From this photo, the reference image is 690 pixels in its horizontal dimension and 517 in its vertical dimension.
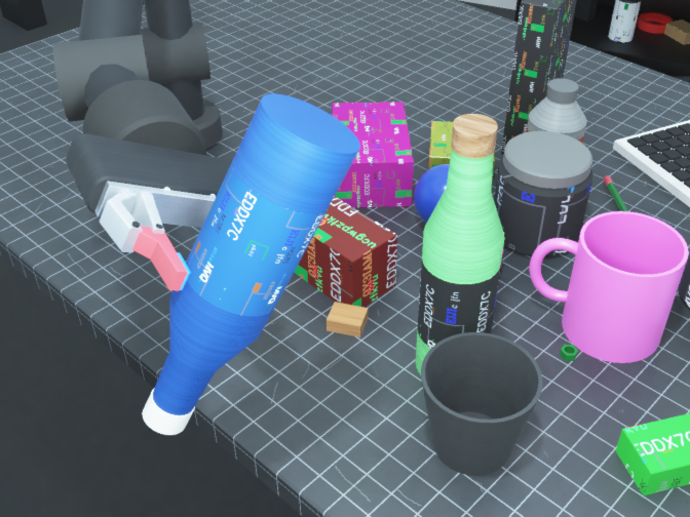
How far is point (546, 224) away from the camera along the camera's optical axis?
77.2 cm

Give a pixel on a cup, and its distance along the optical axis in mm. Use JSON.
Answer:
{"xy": [482, 392], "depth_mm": 640}

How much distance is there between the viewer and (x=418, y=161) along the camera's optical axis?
940mm

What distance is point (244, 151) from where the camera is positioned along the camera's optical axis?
0.450 m

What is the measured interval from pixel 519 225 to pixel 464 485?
0.919 ft

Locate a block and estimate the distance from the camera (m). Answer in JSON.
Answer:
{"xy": [347, 319], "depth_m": 0.722}

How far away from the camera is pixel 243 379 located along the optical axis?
68.7cm

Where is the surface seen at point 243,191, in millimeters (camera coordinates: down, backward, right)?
(-36, -451, -55)

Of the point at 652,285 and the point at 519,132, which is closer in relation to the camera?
the point at 652,285

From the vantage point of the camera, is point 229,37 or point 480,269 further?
point 229,37

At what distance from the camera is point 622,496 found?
1.946 feet

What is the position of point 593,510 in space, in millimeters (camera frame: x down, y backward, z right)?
(181, -585, 178)

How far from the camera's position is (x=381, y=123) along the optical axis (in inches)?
35.23

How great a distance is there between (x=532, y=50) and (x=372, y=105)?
7.27 inches

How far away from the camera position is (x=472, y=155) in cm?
54.9

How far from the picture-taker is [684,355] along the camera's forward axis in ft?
2.300

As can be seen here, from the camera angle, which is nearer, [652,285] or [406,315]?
[652,285]

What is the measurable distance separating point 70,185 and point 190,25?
216mm

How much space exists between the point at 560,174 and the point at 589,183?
42 mm
